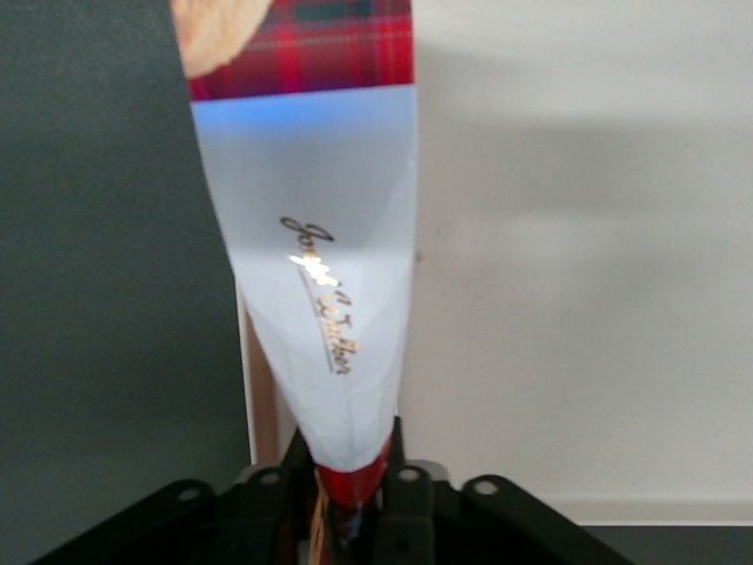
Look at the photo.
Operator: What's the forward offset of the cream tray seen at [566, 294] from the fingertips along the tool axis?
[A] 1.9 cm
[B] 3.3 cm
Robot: [B] 3.3 cm
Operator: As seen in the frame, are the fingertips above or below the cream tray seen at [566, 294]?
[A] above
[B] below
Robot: [B] below
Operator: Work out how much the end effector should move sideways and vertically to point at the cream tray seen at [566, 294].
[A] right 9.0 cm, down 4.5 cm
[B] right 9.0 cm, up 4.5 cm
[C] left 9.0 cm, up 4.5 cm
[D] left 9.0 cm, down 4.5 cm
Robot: [B] right 9.0 cm, up 4.5 cm
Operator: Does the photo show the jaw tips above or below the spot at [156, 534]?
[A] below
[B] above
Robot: [B] above
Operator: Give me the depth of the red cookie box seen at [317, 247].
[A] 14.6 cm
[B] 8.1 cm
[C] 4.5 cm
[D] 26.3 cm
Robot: [B] 8.1 cm
